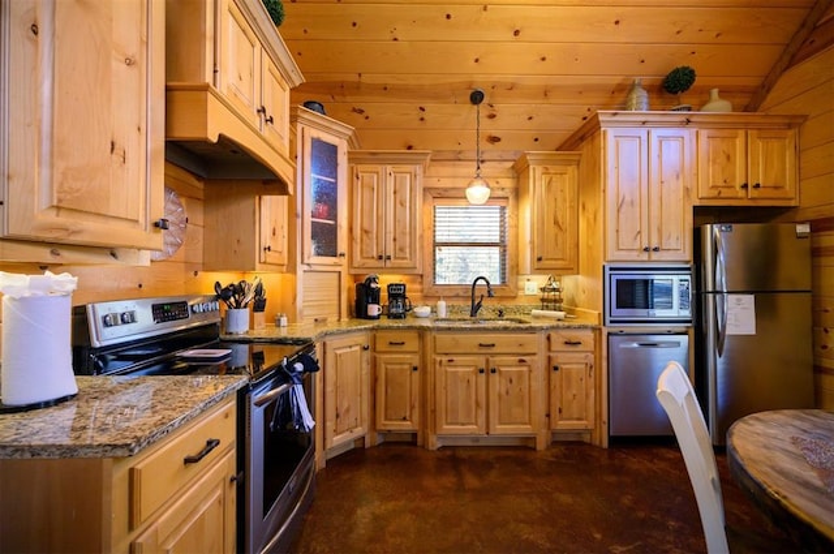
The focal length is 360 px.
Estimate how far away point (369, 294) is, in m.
3.031
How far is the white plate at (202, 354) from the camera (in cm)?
163.6
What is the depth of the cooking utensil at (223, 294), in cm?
213.7
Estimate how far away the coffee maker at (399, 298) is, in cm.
314.3
